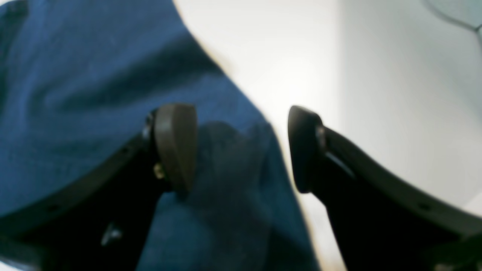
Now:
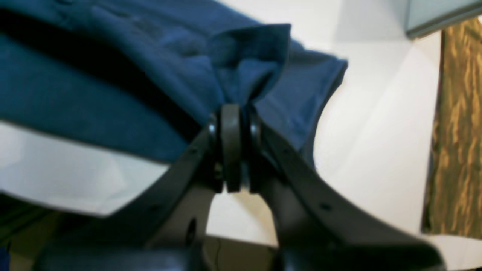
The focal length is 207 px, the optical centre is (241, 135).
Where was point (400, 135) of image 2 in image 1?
out of view
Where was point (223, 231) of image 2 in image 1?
out of view
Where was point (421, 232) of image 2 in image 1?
out of view
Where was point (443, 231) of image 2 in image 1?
out of view
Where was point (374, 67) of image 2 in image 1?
out of view
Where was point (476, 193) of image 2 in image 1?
out of view
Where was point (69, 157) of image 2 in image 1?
out of view
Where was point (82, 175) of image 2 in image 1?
out of view
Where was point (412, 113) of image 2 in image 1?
out of view
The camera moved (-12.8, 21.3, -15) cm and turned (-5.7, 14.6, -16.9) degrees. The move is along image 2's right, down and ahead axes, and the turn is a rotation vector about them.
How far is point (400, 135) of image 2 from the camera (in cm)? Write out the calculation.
Match in image 1: out of view, so can't triangulate
Depth by eye ≈ 31.4 cm
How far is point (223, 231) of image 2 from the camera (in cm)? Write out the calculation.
Match in image 1: out of view, so can't triangulate
Depth by eye ≈ 21.6 cm
